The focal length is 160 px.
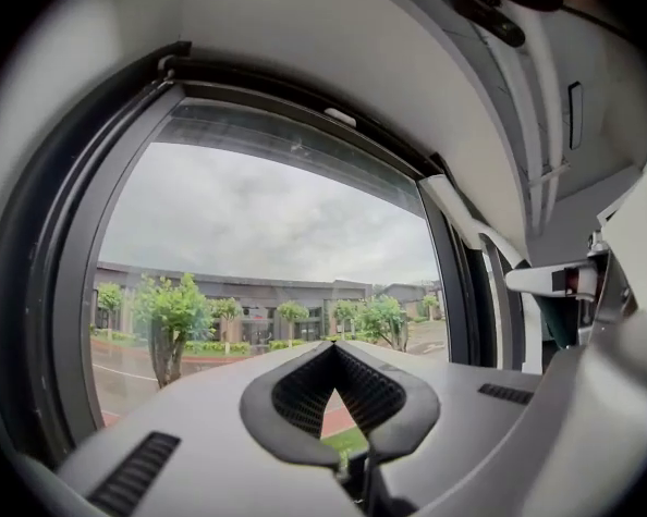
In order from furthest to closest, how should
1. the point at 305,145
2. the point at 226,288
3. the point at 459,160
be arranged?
the point at 459,160 → the point at 305,145 → the point at 226,288

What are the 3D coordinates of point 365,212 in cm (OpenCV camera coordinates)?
(10.6, -11.7, 40.4)

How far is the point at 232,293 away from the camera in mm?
249

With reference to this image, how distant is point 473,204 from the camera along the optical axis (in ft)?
2.52

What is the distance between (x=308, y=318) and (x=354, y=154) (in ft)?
1.46

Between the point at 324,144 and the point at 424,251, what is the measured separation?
430mm

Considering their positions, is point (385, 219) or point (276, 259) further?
point (385, 219)

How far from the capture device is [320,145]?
1.234 ft

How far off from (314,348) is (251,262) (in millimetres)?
221

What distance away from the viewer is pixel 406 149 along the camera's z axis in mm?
378

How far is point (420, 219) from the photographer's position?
1.635ft

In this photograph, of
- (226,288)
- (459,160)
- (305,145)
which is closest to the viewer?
(226,288)

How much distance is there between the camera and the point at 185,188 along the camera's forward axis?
235mm

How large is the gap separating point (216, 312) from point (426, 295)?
0.51 metres

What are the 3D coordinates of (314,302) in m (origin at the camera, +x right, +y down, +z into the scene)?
(-0.018, 0.083, 0.307)

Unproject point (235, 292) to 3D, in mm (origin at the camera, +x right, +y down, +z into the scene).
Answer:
(-144, 55, 252)

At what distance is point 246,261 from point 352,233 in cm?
23.3

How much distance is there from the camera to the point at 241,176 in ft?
0.94

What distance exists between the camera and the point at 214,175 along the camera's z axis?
26.2 cm

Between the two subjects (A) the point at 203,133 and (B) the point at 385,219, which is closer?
(A) the point at 203,133

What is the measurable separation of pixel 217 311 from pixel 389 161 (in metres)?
0.60

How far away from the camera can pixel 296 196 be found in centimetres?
33.2
